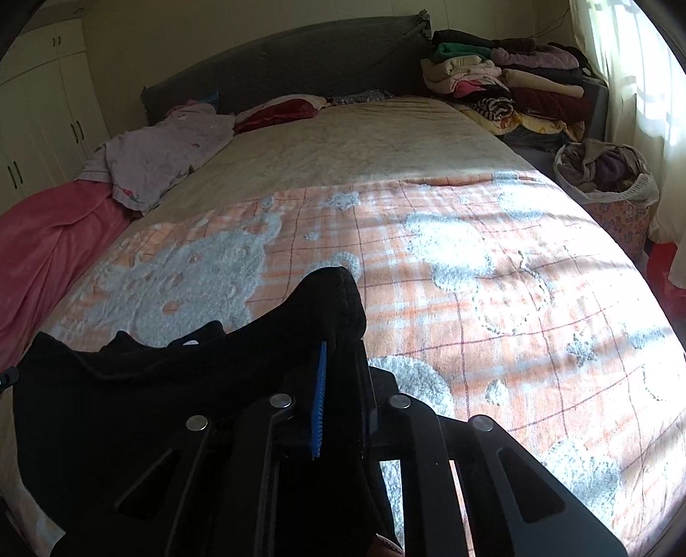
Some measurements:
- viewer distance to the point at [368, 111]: 97.9 centimeters
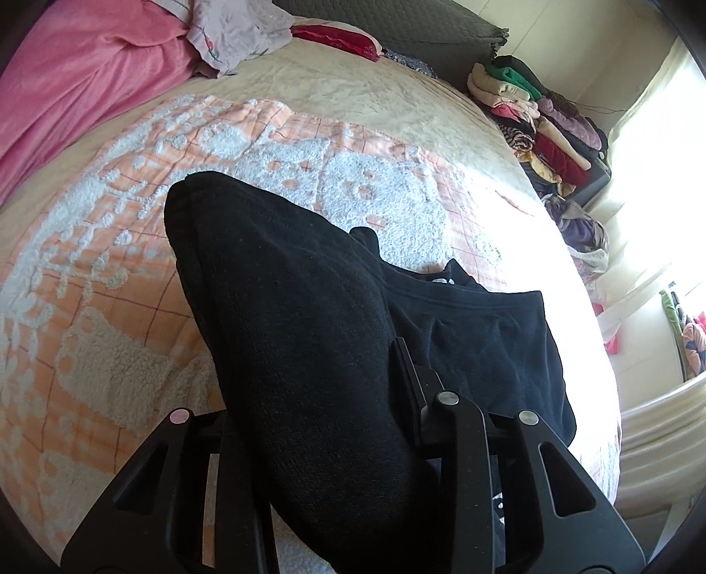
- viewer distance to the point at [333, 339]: 8.2 centimeters
